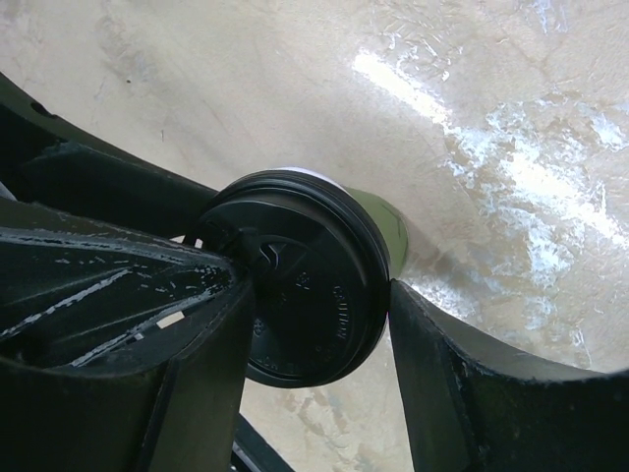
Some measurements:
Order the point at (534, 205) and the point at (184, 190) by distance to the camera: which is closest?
The point at (184, 190).
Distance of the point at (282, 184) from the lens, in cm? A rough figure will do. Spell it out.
Fourteen centimetres.
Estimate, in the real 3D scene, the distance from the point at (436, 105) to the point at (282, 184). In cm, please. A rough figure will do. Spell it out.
Fourteen centimetres.
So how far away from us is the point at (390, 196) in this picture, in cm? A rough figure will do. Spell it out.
Twenty-five centimetres.
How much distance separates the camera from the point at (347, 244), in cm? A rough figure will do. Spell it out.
Thirteen centimetres.
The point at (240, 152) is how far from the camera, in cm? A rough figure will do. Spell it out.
Thirty centimetres.
